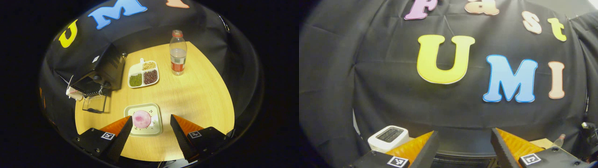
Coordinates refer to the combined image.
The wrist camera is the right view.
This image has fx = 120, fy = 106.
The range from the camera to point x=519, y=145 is 85 millimeters.
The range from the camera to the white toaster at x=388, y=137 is 435 millimeters.
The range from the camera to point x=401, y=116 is 688 millimeters.
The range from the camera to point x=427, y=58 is 670 millimeters.
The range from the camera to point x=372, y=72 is 673 millimeters.
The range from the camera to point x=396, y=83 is 678 millimeters.
